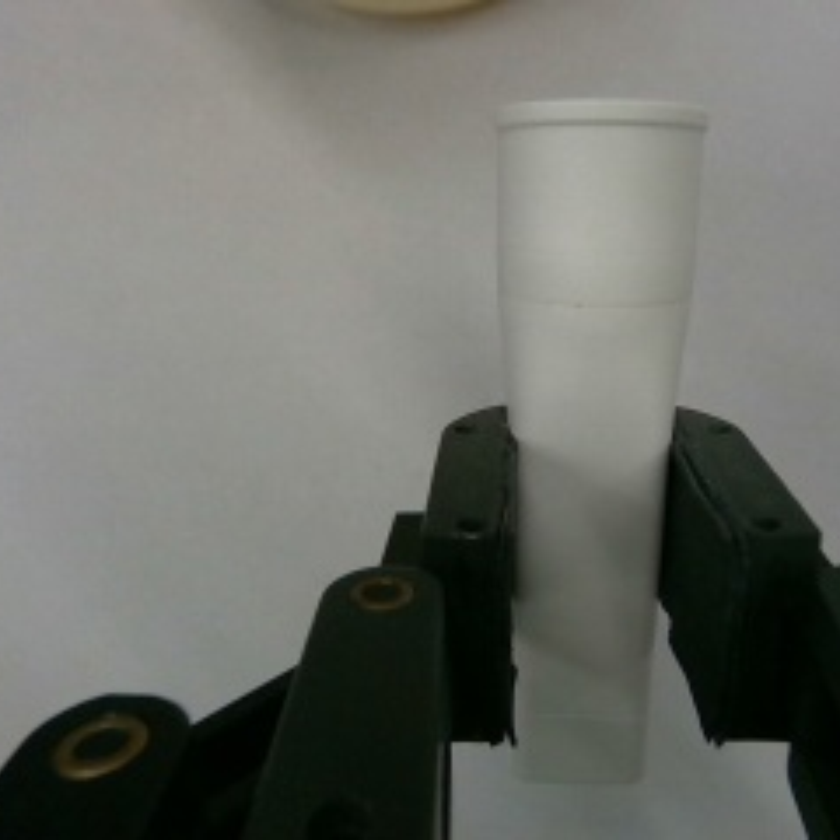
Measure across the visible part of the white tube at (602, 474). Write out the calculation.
True size ≈ 8.0 cm
Edges: (602, 103), (602, 782)
Size in pixels = 782 − 103 = 679 px
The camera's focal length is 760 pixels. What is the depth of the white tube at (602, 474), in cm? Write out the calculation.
Distance = focal length × true size / size in pixels = 760 × 8.0 / 679 = 9.0 cm
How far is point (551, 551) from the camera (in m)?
0.09
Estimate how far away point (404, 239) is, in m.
0.17
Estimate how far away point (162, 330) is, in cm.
17.2
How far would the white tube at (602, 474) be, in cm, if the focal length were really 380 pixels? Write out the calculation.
Distance = focal length × true size / size in pixels = 380 × 8.0 / 679 = 4.5 cm
